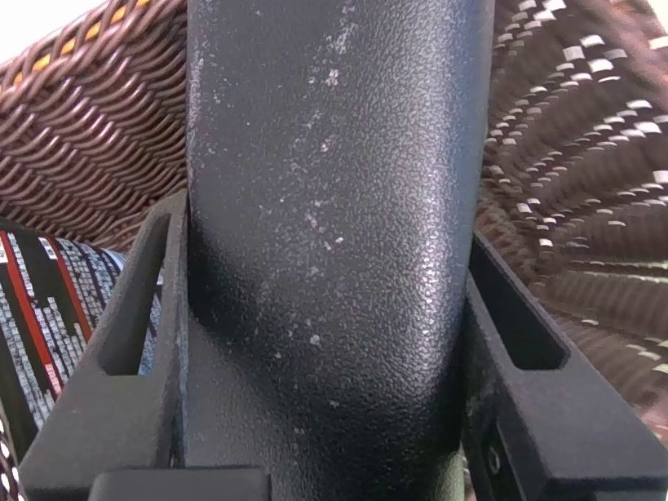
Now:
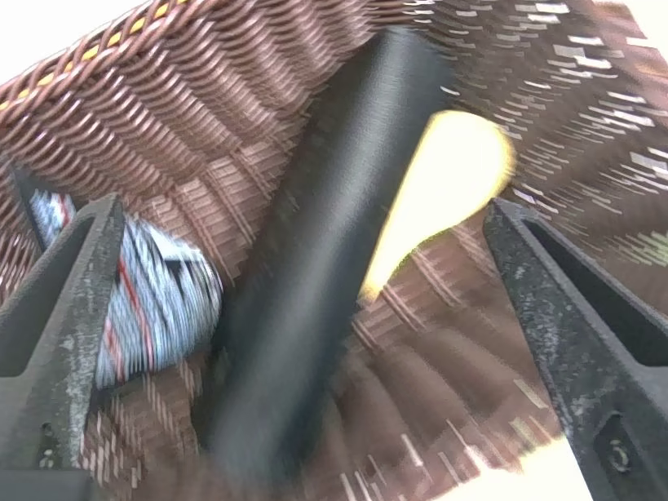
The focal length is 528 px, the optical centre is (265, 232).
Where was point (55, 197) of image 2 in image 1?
out of view
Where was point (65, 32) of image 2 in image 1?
[34, 34]
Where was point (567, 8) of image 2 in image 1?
[566, 2]
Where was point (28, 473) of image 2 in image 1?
on the gripper
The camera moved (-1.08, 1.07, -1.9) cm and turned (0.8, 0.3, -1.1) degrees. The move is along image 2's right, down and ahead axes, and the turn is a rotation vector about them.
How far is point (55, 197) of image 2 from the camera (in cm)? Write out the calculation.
Match in image 1: out of view, so can't triangulate
Depth ≈ 16.7 cm
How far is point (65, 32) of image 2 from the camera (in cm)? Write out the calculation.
Match in image 1: (34, 34)
Lens distortion: small
With the camera's turn undone = (34, 34) rotated by (-0.8, -0.3, 1.1) degrees = (36, 38)
Shift in x = 36 - 65 = -29 px
Pixels from centre = 36 - 265 = -229 px
Depth = (focal length · move right - pixels from centre · move ahead) / shift = (528 · (-1.08) - (-229) · (-1.9)) / (-29) = (-570.24 - 435.1) / (-29) = -1005.34 / (-29) = 34.7 cm
